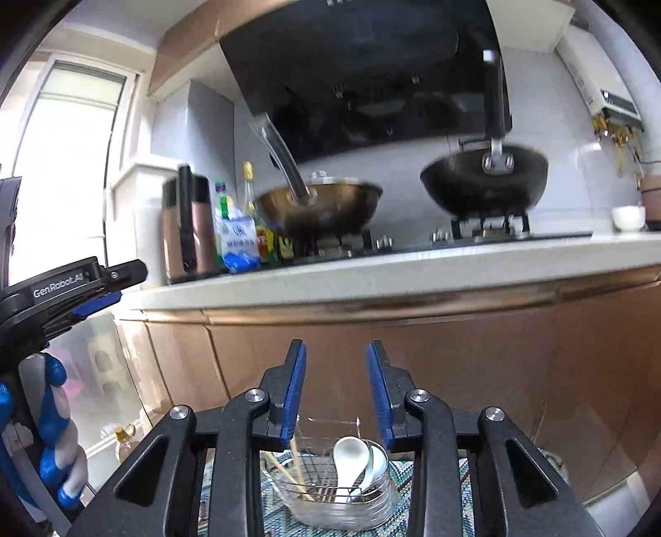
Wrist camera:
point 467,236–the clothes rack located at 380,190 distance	not found
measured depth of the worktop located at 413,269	28.8 centimetres
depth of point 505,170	34.5 centimetres
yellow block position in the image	no yellow block in view
